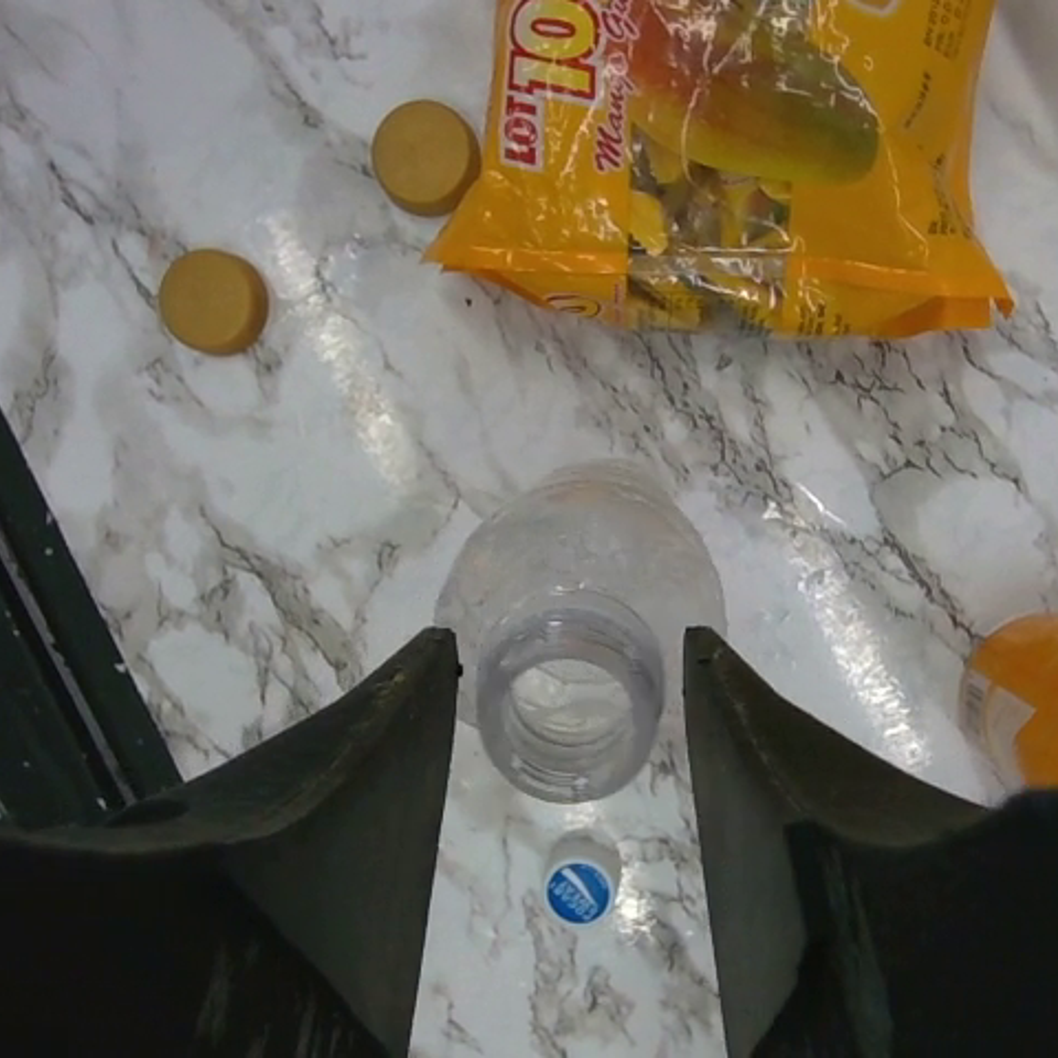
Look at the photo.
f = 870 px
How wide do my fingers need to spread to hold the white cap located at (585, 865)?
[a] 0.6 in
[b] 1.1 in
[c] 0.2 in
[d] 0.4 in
b
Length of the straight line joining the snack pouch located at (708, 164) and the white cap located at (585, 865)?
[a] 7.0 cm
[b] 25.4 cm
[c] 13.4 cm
b
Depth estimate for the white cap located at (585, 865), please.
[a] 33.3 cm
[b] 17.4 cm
a
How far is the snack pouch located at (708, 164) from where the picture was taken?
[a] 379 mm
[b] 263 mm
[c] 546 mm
b
